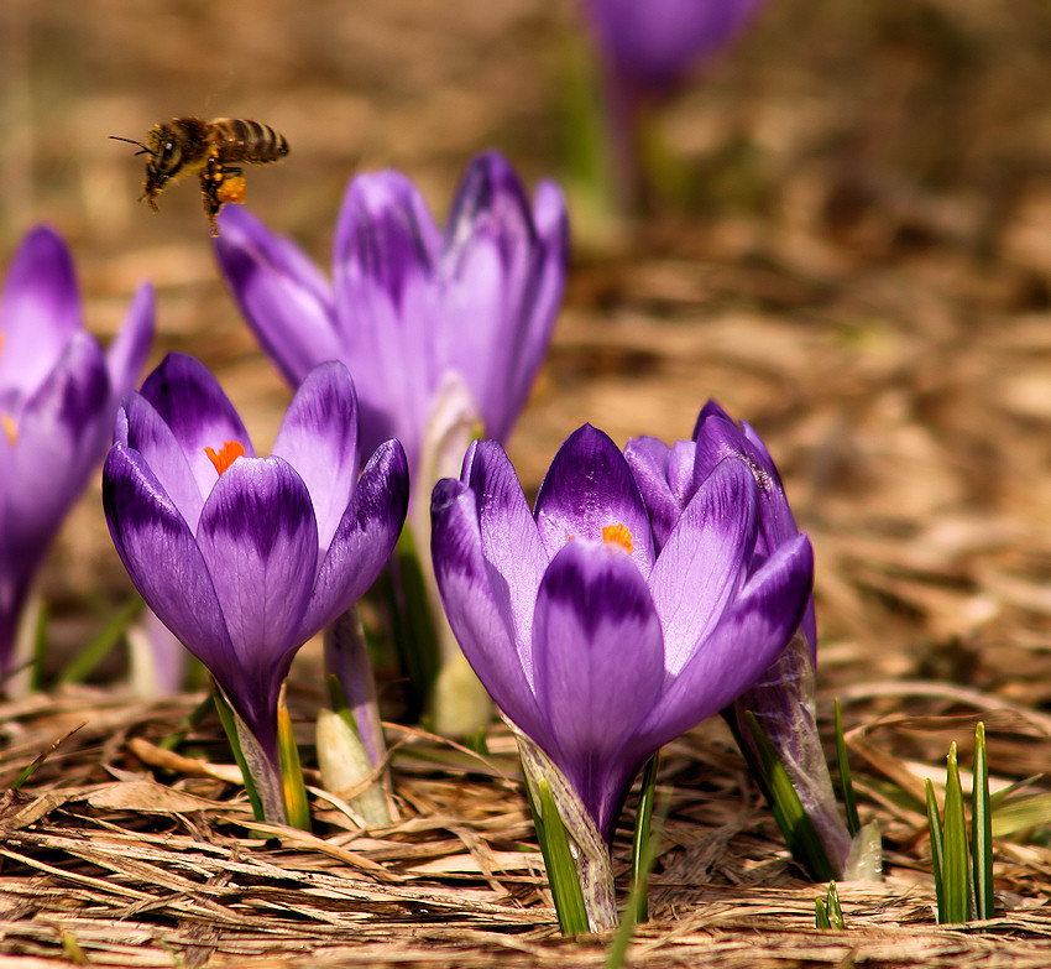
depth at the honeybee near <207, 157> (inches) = 7
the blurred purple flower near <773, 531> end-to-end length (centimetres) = 4
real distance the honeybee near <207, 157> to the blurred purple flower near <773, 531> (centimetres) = 7
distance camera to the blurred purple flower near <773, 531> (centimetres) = 17
